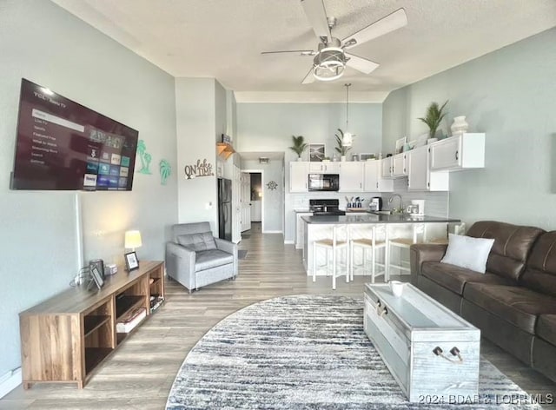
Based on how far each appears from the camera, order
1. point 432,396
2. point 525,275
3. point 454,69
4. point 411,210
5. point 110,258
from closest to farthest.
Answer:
point 432,396 → point 525,275 → point 110,258 → point 454,69 → point 411,210

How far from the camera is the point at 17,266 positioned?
194 centimetres

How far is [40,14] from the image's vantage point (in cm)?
216

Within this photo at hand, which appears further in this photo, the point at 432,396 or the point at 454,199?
the point at 454,199

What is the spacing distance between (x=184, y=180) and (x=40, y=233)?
262cm

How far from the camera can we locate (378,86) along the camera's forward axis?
206 inches

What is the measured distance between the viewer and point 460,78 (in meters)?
3.86

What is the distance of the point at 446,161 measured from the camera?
3.59 metres

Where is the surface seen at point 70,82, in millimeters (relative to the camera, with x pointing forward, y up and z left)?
(2447, 1179, 1987)

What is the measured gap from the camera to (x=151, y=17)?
276 cm

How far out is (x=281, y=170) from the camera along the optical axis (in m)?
8.38

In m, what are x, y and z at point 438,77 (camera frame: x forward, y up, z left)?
(4.28, 2.14, -2.69)

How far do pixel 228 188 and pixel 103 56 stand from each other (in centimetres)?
306

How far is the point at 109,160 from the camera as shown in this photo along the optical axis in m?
2.82

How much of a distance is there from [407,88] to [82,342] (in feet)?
20.2

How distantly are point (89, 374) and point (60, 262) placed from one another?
3.25 feet

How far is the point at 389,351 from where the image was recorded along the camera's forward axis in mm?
1988

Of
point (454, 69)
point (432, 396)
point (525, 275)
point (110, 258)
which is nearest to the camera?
point (432, 396)

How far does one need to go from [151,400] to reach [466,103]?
16.4 feet

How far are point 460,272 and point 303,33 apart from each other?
3.27 metres

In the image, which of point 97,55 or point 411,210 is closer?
point 97,55

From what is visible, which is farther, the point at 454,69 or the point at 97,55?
the point at 454,69

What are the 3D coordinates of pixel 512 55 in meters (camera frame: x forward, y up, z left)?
(3.12, 1.84, -2.87)
